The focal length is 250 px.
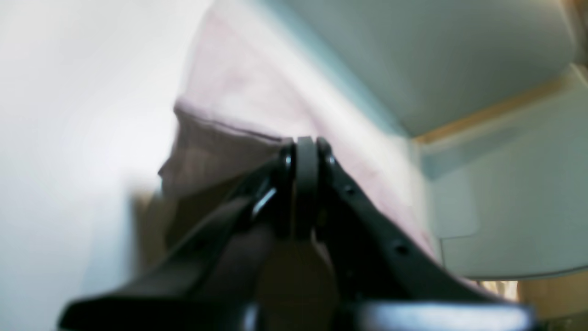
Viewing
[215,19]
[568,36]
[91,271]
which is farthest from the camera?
[568,36]

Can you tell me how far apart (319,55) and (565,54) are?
0.58 meters

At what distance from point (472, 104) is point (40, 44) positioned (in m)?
0.88

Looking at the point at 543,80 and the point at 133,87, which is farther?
the point at 543,80

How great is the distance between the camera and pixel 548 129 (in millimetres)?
631

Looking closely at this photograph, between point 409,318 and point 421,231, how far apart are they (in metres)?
0.67

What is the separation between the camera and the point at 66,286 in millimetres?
183

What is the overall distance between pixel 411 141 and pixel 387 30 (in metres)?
0.37

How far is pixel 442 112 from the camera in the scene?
2.406 ft

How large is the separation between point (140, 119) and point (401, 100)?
2.155 ft

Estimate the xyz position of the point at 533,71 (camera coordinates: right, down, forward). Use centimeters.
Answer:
(58.9, -24.2, 61.6)

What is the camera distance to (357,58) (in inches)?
24.67

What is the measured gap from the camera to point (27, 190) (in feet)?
0.63

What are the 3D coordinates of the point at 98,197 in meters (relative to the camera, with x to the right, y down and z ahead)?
(-0.177, 0.026, 0.218)

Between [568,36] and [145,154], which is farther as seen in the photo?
[568,36]

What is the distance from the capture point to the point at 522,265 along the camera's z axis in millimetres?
566

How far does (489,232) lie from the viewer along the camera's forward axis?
2.069 ft

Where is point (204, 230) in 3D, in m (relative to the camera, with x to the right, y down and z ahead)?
(-0.026, 0.017, 0.069)

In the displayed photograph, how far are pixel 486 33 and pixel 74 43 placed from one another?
0.74m

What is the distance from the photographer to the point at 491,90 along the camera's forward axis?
0.66 metres

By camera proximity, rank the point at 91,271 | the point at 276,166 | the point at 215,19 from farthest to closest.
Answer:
the point at 215,19, the point at 91,271, the point at 276,166

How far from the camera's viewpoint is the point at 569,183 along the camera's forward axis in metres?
0.56

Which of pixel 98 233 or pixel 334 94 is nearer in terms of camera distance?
pixel 98 233
